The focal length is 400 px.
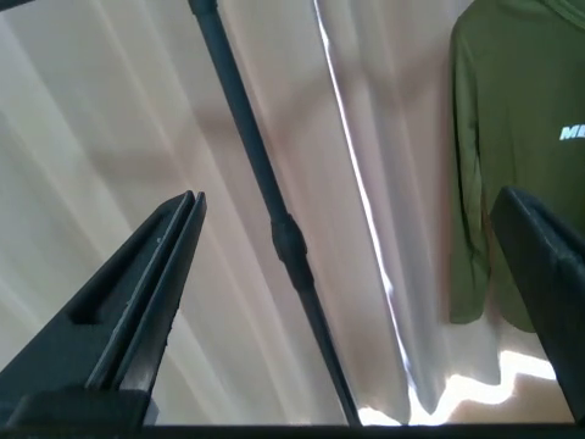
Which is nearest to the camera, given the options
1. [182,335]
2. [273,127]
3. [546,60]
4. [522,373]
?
[546,60]

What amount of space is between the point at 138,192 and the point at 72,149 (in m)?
0.111

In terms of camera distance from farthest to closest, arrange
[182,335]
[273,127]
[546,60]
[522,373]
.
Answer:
[522,373], [182,335], [273,127], [546,60]

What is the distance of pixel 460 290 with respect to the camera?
2.772ft

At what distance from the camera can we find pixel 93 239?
69.8 cm

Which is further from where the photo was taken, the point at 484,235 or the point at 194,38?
the point at 484,235

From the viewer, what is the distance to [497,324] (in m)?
0.940

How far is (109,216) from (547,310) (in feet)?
2.179

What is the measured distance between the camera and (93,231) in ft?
2.258

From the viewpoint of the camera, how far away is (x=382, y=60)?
62.3 centimetres

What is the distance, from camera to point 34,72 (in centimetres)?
55.3

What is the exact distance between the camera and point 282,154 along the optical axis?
68.0 cm

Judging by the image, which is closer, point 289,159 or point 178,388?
point 289,159

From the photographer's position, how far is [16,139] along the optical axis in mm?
594

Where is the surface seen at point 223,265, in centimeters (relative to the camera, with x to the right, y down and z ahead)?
(-13.1, 8.8, 77.2)

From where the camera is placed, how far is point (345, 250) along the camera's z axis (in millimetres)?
772

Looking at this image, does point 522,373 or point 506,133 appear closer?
point 506,133

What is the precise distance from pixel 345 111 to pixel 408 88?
0.119 meters

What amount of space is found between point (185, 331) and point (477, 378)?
29.92 inches

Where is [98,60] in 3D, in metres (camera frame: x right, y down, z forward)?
(-0.270, -0.222, 0.567)

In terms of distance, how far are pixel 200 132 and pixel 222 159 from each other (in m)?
0.053

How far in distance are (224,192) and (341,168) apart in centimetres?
20.4

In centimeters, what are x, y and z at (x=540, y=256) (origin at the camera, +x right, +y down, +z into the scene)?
(9.3, 1.4, 14.1)
